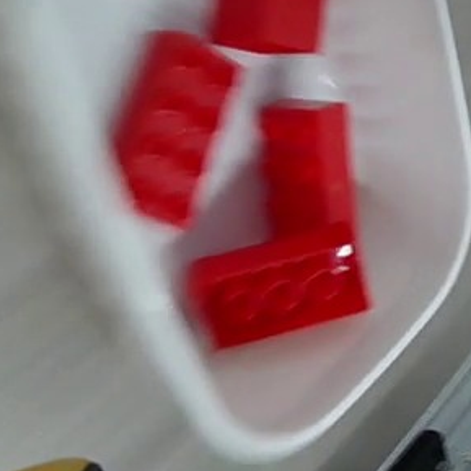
Query: Would nudging the red lego @ 269,10 leftward in the camera's view give it more room from the small red studded plastic brick @ 170,119?
Result: no
Query: To shrink the gap between the red lego @ 269,10 and the small red studded plastic brick @ 170,119, which way in the picture should the red lego @ 269,10 be slid, right or left?
Result: left
